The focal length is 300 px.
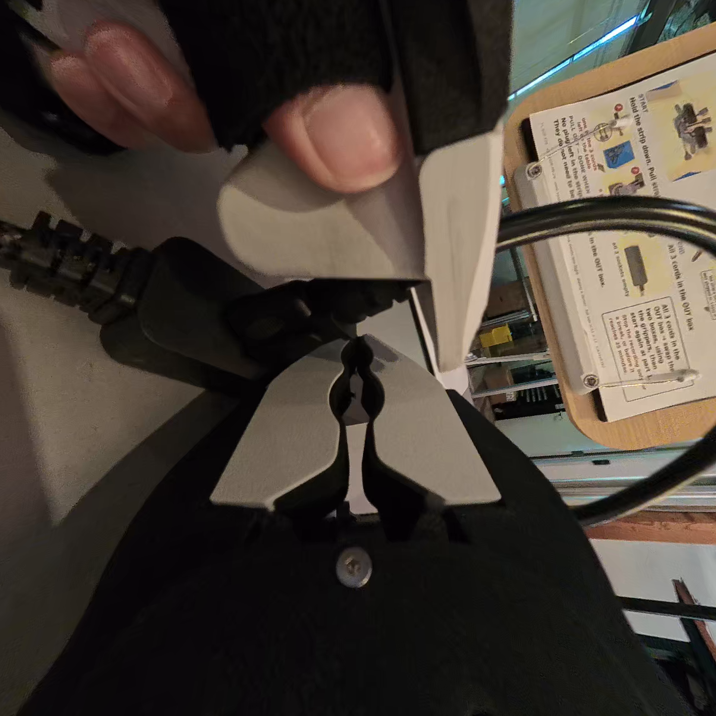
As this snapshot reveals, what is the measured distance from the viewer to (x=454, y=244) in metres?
0.062

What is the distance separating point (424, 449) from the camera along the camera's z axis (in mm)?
76

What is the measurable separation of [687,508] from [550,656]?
129.47 inches

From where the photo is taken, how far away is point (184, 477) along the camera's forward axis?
6.9cm

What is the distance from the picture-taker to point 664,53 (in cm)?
25.8

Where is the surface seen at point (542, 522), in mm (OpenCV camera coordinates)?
(37, 33, 61)

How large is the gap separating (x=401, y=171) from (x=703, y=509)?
3.326 meters

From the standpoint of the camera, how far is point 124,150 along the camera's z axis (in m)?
0.109

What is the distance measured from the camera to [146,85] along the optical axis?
0.066m

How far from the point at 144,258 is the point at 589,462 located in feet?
14.454

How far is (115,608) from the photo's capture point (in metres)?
0.049

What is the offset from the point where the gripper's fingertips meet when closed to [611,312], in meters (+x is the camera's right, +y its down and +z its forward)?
(0.230, -0.035, 0.126)

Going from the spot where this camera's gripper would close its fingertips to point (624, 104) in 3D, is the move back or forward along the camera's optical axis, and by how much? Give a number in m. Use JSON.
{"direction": "forward", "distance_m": 0.118}

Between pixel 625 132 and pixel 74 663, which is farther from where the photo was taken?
pixel 625 132

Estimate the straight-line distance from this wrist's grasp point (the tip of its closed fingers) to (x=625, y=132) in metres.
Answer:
0.327

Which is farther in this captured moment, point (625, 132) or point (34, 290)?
point (625, 132)

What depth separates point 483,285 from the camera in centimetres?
7.3

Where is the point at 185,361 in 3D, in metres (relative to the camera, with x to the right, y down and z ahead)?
(-0.052, 0.001, 0.091)

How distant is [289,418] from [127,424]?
0.050 metres

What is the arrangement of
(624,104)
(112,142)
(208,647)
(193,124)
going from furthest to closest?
(624,104)
(112,142)
(193,124)
(208,647)

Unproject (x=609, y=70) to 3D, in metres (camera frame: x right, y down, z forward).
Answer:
(0.222, -0.253, 0.265)

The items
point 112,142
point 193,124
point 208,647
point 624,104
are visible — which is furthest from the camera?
point 624,104

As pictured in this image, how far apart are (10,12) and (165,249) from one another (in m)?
0.058

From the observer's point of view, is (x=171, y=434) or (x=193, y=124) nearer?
(x=193, y=124)

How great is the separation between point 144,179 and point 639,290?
1.203 feet

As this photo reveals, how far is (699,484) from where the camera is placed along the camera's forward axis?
3358mm

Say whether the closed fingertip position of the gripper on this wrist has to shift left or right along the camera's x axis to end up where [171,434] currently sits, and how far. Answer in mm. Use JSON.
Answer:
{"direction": "left", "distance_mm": 61}
